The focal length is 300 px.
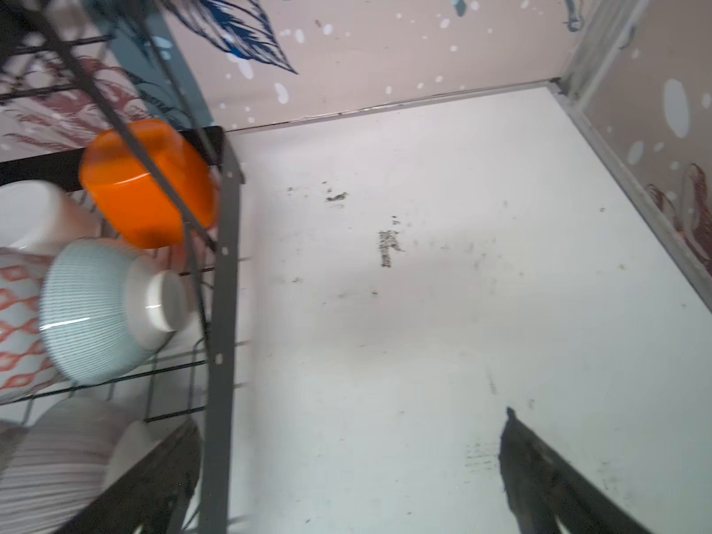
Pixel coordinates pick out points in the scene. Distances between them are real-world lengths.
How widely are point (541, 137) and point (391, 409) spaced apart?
1.246 ft

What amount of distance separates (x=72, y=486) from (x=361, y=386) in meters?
0.192

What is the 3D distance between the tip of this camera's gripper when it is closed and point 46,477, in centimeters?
17.9

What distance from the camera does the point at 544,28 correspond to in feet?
1.376

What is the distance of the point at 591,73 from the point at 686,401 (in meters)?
0.422

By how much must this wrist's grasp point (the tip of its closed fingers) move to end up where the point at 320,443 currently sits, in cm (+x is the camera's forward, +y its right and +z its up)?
(15.7, -2.7, -8.9)

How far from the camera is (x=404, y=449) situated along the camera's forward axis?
0.247m

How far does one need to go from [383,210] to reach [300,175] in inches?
4.84

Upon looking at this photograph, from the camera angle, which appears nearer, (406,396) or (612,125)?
(406,396)

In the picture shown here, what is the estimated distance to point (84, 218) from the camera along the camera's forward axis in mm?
318

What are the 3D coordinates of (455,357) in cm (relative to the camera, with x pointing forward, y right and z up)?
(27.8, 9.1, -7.8)

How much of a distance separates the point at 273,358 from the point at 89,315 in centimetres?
14.2

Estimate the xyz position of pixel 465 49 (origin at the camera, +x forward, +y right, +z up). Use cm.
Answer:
(43.1, 15.7, 29.4)

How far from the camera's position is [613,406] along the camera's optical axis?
0.254 meters

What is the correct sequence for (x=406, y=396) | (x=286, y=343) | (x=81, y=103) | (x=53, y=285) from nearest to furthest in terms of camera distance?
(x=53, y=285) → (x=406, y=396) → (x=286, y=343) → (x=81, y=103)

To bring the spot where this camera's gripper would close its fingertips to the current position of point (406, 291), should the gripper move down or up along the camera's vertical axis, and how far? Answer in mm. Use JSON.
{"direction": "up", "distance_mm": 25}

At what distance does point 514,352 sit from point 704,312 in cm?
18.5

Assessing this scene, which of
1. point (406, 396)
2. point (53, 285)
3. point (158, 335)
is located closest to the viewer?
point (53, 285)

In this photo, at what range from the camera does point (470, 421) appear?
25.4 centimetres

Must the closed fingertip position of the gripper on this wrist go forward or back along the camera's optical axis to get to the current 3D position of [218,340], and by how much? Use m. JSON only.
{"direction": "forward", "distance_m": 0.131}

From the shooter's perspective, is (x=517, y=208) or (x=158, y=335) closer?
(x=158, y=335)

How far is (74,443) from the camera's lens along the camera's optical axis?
17.1 centimetres

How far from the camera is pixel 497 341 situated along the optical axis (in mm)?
283

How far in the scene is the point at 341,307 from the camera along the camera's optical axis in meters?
0.307

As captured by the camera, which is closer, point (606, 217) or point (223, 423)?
point (223, 423)

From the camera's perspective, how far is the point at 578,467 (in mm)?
236

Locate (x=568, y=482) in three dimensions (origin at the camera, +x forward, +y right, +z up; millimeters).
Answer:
(69, 48, -46)
